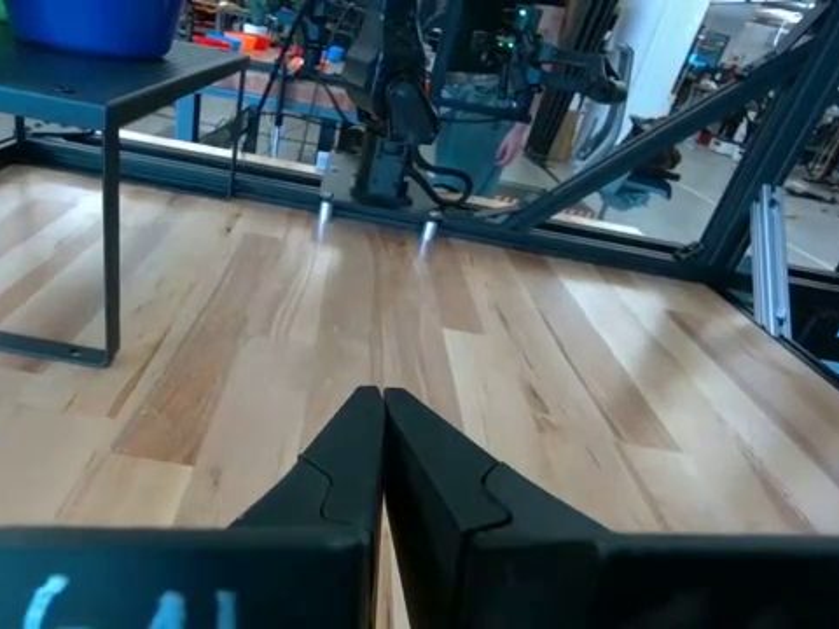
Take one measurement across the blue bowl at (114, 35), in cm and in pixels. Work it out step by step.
Real span ≈ 9.7 cm
Edge pixels: (13, 29), (175, 29)
Span in the image = 175 - 13 = 162 px
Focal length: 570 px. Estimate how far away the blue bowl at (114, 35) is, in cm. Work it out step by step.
Depth = focal length * real span / span in the image = 570 * 9.7 / 162 = 34.1 cm
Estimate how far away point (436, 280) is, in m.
0.486
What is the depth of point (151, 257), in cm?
42.8
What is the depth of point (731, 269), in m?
0.580
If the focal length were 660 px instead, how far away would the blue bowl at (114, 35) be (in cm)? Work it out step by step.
Depth = focal length * real span / span in the image = 660 * 9.7 / 162 = 39.5 cm
